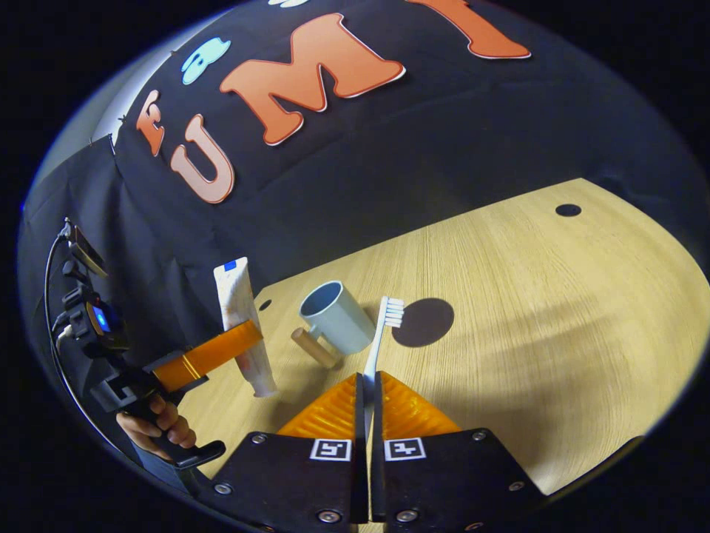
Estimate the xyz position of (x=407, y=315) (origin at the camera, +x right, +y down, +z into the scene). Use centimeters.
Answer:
(7.7, 8.2, 33.6)

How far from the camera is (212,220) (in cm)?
67.9

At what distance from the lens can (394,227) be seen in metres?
0.57

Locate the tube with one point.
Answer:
(234, 293)

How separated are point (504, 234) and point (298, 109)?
0.50 metres

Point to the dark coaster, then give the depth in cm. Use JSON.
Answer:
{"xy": [423, 322], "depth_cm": 30.7}

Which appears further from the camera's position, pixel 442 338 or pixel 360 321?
pixel 360 321

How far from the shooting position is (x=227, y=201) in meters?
0.61

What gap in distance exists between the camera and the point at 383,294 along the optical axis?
0.42 meters

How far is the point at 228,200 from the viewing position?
2.006 ft

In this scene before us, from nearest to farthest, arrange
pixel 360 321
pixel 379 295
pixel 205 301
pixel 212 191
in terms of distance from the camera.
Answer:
pixel 360 321
pixel 379 295
pixel 212 191
pixel 205 301

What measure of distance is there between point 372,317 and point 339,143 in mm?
397

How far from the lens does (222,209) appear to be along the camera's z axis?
0.64 m

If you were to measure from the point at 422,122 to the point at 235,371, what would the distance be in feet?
2.35

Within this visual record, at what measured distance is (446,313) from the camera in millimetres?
297

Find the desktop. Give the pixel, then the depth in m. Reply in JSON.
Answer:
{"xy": [555, 311], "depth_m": 0.194}

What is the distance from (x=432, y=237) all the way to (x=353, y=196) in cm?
20.9

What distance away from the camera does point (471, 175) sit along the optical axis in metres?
0.42

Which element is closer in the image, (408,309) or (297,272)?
(408,309)

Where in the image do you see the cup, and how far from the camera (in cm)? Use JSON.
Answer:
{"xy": [335, 318], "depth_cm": 28.8}

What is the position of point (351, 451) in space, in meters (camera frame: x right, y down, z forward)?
(-0.002, 0.072, 0.058)
